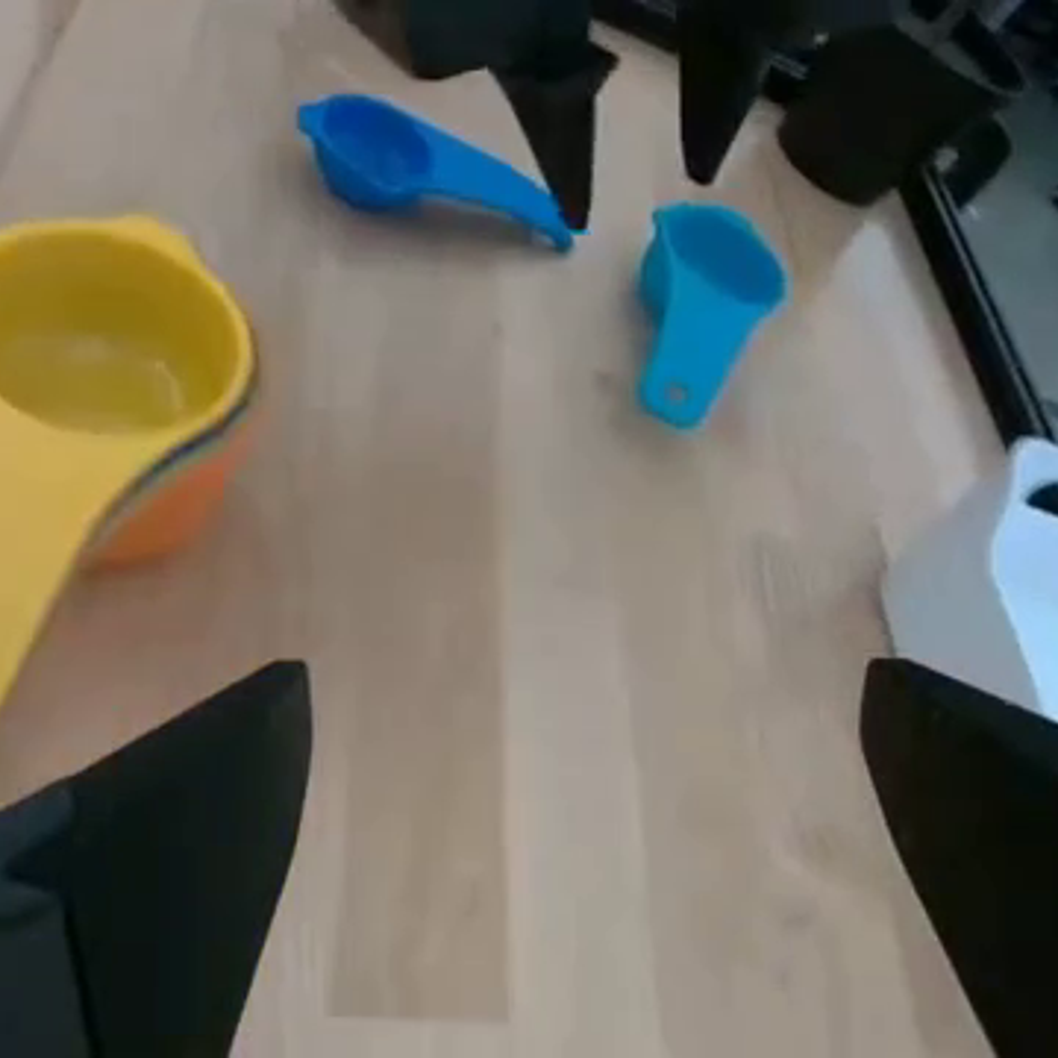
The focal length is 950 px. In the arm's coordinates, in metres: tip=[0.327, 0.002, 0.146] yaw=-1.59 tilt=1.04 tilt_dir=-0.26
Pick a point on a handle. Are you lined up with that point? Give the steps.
Handle: at (22, 483)
Spot straight below the gripper: (294, 973)
Gap right in the image ≈ -0.083 m
Gap up in the image ≈ 0.077 m
Image right, in the arm's axes = (cos(yaw), sin(yaw)) = (cos(-1.59), sin(-1.59)) = (-0.019, -1.000)
Image up, in the arm's axes = (-sin(yaw), cos(yaw)) = (1.000, -0.019)
Move = gap right × image right + gap up × image up = -0.083 × (-0.019, -1.000) + 0.077 × (1.000, -0.019) = (0.079, 0.082) m
Target = tip + move = (0.327, 0.002) + (0.079, 0.082) = (0.406, 0.084) m
Distance to move = √(0.079² + 0.082²) = 0.114 m
Lined up (within 0.02 m)? 0.114 ≥ 0.02, so no
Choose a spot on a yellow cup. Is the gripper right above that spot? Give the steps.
Yellow cup: at (86, 324)
Spot straight below the gripper: (294, 973)
Gap right in the image ≈ -0.086 m
Gap up in the image ≈ 0.146 m
Image right, in the arm's axes = (cos(yaw), sin(yaw)) = (cos(-1.59), sin(-1.59)) = (-0.019, -1.000)
Image up, in the arm's axes = (-sin(yaw), cos(yaw)) = (1.000, -0.019)
Move = gap right × image right + gap up × image up = -0.086 × (-0.019, -1.000) + 0.146 × (1.000, -0.019) = (0.148, 0.083) m
Target = tip + move = (0.327, 0.002) + (0.148, 0.083) = (0.475, 0.085) m
Distance to move = √(0.148² + 0.083²) = 0.170 m
Lined up (within 0.02 m)? 0.170 ≥ 0.02, so no
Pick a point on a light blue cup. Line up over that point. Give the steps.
Light blue cup: at (712, 280)
Spot straight below the gripper: (294, 973)
Gap right in the image ≈ 0.143 m
Gap up in the image ≈ 0.287 m
Image right, in the arm's axes = (cos(yaw), sin(yaw)) = (cos(-1.59), sin(-1.59)) = (-0.019, -1.000)
Image up, in the arm's axes = (-sin(yaw), cos(yaw)) = (1.000, -0.019)
Move = gap right × image right + gap up × image up = 0.143 × (-0.019, -1.000) + 0.287 × (1.000, -0.019) = (0.284, -0.148) m
Target = tip + move = (0.327, 0.002) + (0.284, -0.148) = (0.611, -0.146) m
Distance to move = √(0.284² + (-0.148)²) = 0.320 m
Lined up before the move (within 0.02 m)? 0.320 ≥ 0.02, so no
